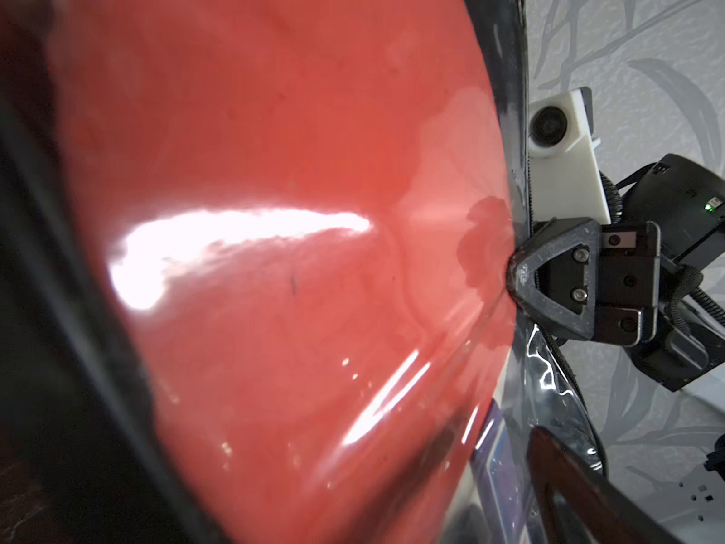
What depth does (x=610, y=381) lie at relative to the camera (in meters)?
0.641

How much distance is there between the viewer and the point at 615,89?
55.3 cm

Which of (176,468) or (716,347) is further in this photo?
(716,347)

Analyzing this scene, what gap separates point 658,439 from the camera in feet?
2.012

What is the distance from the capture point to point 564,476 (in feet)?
0.242

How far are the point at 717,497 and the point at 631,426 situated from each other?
368 mm

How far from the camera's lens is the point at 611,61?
21.61 inches

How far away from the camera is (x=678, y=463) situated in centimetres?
60.3

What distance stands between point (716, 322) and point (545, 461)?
29.7cm

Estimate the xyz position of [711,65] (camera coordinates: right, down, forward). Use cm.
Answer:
(58.5, -32.3, 48.0)

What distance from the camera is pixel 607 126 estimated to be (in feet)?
1.870

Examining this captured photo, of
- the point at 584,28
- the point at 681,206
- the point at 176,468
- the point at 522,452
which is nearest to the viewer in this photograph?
the point at 176,468

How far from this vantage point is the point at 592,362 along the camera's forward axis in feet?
2.141

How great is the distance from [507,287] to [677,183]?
17.5 centimetres

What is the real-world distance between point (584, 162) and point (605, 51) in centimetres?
59.6

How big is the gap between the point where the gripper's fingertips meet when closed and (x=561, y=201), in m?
0.179

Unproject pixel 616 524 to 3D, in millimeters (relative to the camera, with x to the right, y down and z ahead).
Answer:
(51, 47, 59)

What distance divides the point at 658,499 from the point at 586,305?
41.0cm

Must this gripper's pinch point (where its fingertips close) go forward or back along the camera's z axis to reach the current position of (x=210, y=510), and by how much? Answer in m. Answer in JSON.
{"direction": "back", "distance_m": 0.033}

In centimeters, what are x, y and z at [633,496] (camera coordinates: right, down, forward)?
(61.5, 47.6, 66.2)

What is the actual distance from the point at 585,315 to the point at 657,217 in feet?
0.373

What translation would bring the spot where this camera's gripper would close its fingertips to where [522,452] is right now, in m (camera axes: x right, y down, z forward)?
(0.065, 0.023, 0.034)

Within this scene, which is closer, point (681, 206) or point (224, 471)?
point (224, 471)

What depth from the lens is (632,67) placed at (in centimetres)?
53.4

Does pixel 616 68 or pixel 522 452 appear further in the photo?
pixel 616 68

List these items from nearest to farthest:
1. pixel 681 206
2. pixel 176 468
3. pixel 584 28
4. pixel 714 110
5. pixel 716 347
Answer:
pixel 176 468 < pixel 681 206 < pixel 716 347 < pixel 714 110 < pixel 584 28

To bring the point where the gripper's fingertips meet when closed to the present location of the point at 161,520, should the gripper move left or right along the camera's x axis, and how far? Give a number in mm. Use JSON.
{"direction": "left", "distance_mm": 41}
